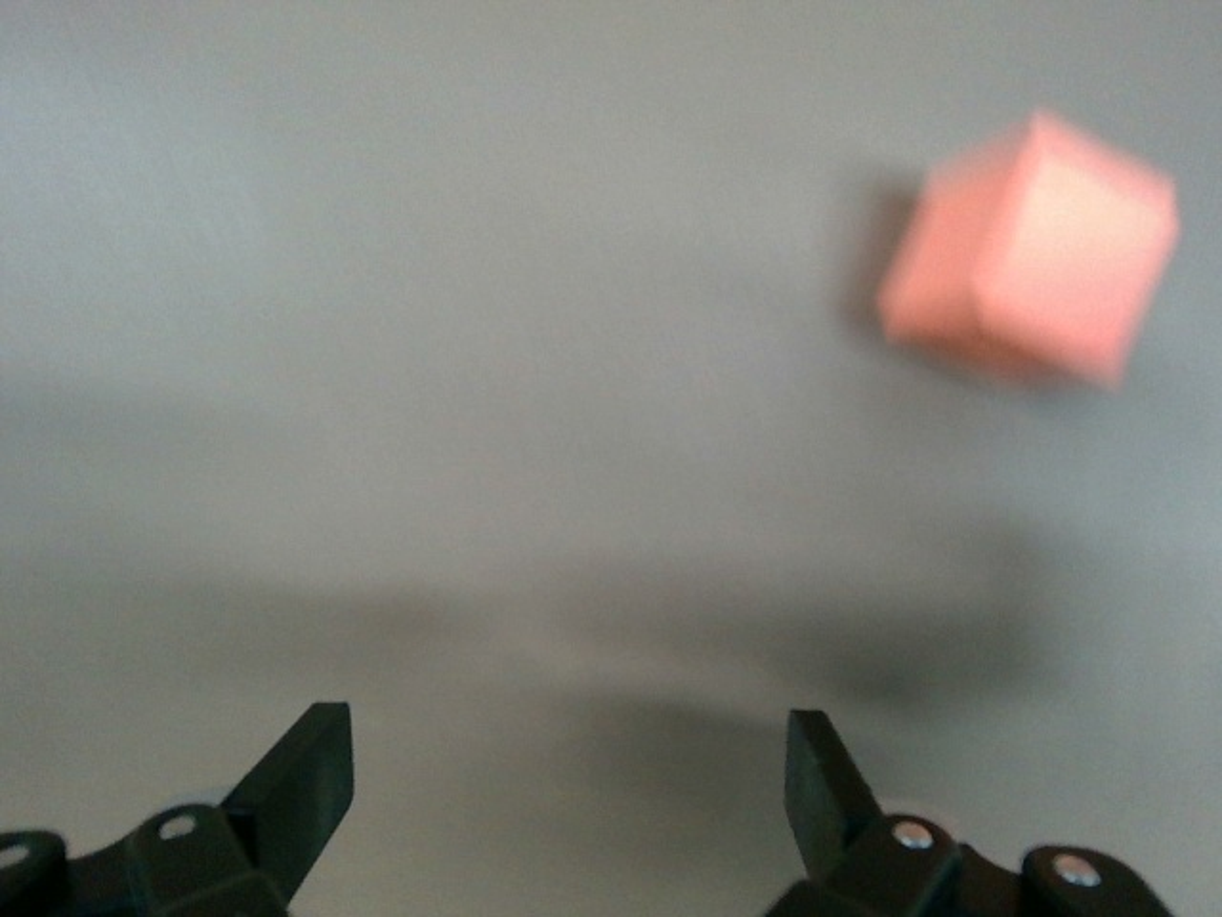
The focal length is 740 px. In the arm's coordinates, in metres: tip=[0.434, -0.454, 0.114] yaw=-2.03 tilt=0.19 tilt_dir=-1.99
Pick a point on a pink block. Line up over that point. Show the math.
Pink block: pixel (1037, 247)
Where the gripper would land: (531, 605)
Gap right in the picture ≈ 0.170 m
Gap up in the picture ≈ 0.126 m
Picture right, in the arm's axes = (cos(yaw), sin(yaw)) = (cos(-2.03), sin(-2.03)) = (-0.443, -0.896)
Picture up, in the arm's axes = (-sin(yaw), cos(yaw)) = (0.896, -0.443)
Move = gap right × picture right + gap up × picture up = 0.170 × (-0.443, -0.896) + 0.126 × (0.896, -0.443) = (0.038, -0.208) m
Goal = tip + move = (0.434, -0.454) + (0.038, -0.208) = (0.472, -0.662) m
Distance to move = √(0.038² + (-0.208)²) = 0.211 m
Lined up already (within 0.02 m)? 0.211 ≥ 0.02, so no
